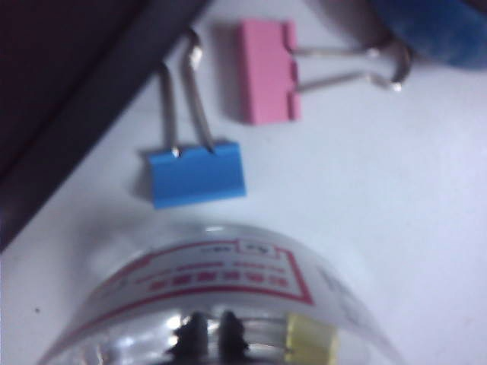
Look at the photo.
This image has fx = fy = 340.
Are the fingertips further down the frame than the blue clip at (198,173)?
Yes.

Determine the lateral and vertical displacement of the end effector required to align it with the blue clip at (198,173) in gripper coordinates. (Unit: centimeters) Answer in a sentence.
Aligning the claw with the blue clip at (198,173) in the tool frame takes 0.4 centimeters left and 3.7 centimeters up.

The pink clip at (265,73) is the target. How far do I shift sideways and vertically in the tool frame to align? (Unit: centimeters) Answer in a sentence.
Aligning the claw with the pink clip at (265,73) in the gripper's own frame takes 1.3 centimeters right and 6.1 centimeters up.

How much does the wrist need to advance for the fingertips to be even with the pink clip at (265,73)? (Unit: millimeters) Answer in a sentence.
Along where the gripper points, the separation between its tips and the pink clip at (265,73) is 24 millimeters.

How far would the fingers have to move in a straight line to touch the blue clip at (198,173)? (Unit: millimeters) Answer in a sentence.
The straight-line distance between the gripper tips and the blue clip at (198,173) is 41 millimeters.

